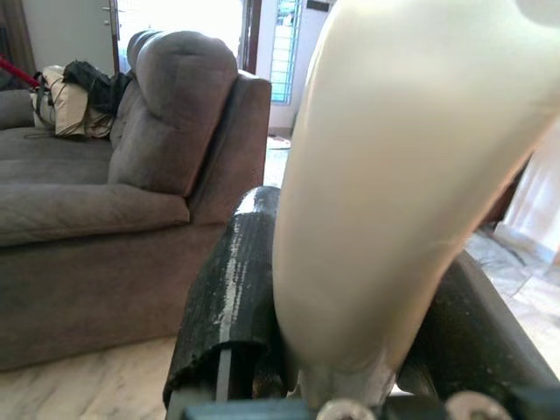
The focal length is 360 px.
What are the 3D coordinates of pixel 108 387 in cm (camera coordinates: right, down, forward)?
(-44.9, 47.6, 92.6)

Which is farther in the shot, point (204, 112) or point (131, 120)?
point (131, 120)

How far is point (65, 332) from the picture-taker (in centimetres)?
84.0

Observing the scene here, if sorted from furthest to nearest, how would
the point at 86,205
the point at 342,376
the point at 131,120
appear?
the point at 131,120, the point at 86,205, the point at 342,376

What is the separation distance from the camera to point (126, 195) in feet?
2.666

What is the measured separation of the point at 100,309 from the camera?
84.6 centimetres

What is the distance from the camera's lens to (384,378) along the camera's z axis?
63mm

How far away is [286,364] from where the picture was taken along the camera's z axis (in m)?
0.062

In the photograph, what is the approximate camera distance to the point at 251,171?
868mm

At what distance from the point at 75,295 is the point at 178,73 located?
1.816 feet

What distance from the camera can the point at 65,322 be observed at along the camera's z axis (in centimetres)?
82.7

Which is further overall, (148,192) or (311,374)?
(148,192)

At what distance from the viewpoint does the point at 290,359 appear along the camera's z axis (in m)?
0.061

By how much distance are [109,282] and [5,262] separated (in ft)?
0.677

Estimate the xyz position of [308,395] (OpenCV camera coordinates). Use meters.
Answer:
(0.005, 0.033, 0.062)

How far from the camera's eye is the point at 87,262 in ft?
2.600

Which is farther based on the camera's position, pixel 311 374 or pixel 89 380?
pixel 89 380

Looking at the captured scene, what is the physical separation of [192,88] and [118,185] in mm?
294

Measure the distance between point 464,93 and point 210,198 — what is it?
2.730 ft

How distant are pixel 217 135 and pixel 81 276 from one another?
443 millimetres

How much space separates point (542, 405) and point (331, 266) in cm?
4.2

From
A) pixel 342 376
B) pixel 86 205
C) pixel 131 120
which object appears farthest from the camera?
pixel 131 120

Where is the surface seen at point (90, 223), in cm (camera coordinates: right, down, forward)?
(-41.4, 3.9, 77.1)
